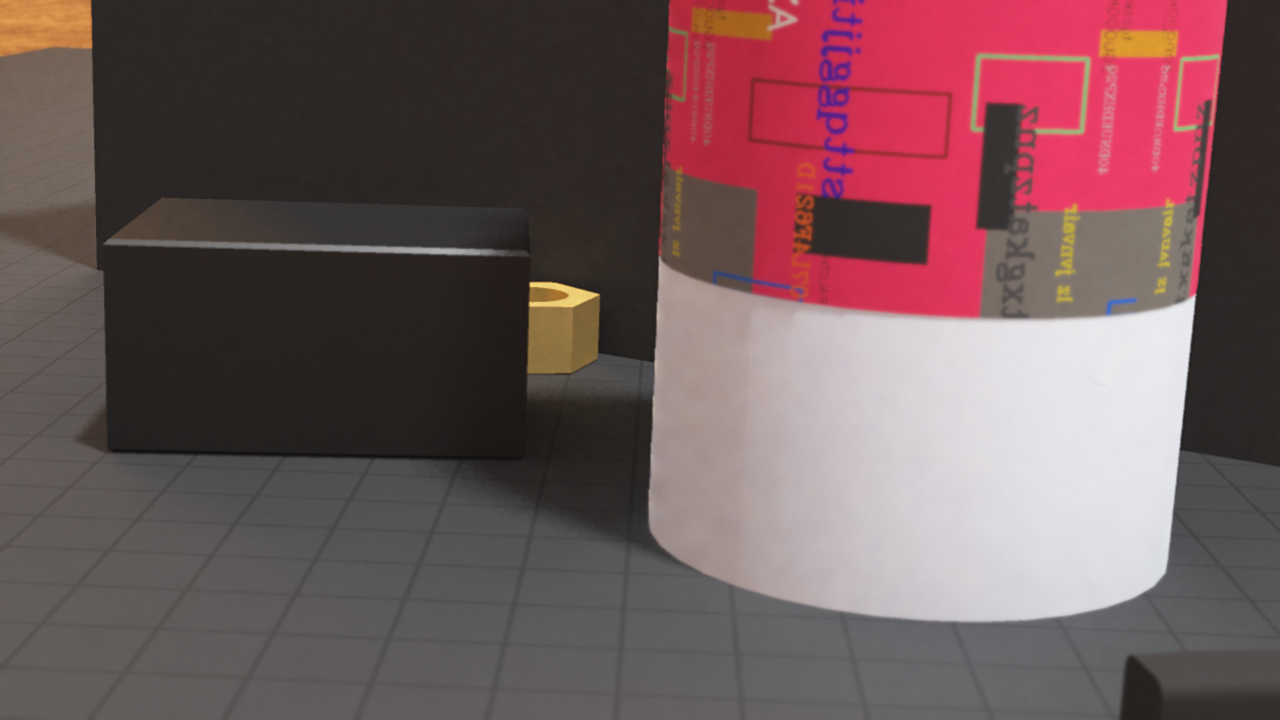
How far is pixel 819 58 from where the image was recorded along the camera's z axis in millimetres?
236

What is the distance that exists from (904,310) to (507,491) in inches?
3.26

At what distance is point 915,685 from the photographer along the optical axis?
225mm

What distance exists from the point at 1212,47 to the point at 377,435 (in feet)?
0.467

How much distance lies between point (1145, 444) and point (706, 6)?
8.2 centimetres

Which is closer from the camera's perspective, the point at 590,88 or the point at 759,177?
the point at 759,177

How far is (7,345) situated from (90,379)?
35mm

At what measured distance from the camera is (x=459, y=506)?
0.941 feet

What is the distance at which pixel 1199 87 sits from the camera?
247 mm

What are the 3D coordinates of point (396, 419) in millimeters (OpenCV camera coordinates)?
(-39, 10, 309)

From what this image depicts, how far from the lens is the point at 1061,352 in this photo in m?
0.241

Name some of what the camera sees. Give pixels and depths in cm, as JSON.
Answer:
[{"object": "box", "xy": [318, 330], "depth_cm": 30.5}]

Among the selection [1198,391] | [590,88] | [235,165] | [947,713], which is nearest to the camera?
[947,713]

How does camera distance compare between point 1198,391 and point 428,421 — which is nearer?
point 428,421

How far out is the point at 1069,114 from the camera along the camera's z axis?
0.233 m

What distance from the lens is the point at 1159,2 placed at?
236 mm

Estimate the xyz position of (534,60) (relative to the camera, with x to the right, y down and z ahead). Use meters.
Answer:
(-0.022, -0.061, 0.391)

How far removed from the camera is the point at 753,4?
0.241 meters
